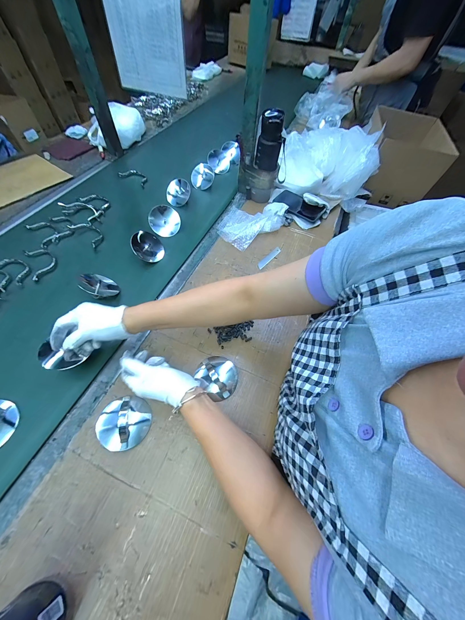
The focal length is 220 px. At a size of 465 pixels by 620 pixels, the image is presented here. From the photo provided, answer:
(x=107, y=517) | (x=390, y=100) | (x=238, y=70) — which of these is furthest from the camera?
(x=238, y=70)

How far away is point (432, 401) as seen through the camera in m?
0.17

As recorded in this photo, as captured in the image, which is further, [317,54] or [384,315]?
[317,54]

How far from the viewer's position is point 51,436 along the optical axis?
368 mm

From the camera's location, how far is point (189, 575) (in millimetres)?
300

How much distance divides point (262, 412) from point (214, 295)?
9.46 inches

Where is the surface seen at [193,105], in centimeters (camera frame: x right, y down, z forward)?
(-21.5, -114.0, 123.1)

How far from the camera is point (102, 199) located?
27.48 inches

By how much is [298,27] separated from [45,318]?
2.57 meters

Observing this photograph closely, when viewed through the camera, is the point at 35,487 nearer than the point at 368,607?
No

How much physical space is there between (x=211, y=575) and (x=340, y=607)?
0.730 feet

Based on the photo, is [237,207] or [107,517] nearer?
[107,517]

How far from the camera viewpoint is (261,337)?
50.0 centimetres

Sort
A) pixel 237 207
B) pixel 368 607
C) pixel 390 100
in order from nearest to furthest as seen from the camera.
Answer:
pixel 368 607
pixel 237 207
pixel 390 100

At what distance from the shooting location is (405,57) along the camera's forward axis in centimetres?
88.2

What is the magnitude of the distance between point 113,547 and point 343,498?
0.33 metres

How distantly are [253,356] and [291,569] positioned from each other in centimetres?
29.7

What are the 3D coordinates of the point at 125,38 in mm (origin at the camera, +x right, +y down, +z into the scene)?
(-271, -683, 558)

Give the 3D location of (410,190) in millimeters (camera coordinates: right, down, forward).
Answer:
(729, -489, 908)

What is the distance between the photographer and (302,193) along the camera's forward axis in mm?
747

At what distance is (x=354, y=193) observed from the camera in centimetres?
79.4

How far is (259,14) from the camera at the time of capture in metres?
0.49

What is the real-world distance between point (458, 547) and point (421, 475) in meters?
0.04
